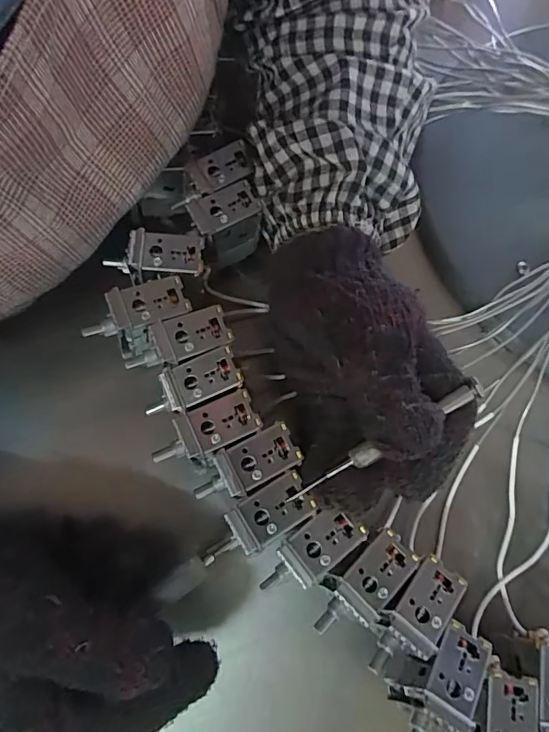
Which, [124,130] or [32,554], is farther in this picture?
[124,130]

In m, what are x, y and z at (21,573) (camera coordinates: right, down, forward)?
(-0.101, 0.082, 0.197)

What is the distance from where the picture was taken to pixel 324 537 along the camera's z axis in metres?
0.23

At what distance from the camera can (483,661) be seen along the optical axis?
214mm

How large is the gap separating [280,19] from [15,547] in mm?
296

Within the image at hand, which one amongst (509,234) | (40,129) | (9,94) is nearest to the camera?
(9,94)

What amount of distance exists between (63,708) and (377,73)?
0.32 metres

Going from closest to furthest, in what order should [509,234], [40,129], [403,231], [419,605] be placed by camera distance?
[40,129] < [419,605] < [403,231] < [509,234]

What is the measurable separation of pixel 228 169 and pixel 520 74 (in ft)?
0.69

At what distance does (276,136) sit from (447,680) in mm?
266

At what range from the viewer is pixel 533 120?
0.37 meters

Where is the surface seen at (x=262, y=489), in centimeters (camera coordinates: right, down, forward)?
(-0.5, 5.7, 22.8)

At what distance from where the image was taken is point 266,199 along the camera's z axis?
275 mm

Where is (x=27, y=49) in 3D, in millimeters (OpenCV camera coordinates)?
(-84, -107, 168)

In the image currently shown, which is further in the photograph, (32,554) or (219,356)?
(219,356)

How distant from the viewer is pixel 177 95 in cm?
24.5

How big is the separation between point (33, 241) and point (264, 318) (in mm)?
142

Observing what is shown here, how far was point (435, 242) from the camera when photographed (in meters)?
0.34

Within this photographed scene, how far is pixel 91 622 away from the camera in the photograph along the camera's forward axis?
0.629ft

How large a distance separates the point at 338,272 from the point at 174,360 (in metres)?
0.09

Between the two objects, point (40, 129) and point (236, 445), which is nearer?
point (40, 129)

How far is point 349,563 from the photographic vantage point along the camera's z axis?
0.22 m

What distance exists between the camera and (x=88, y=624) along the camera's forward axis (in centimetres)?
19.0
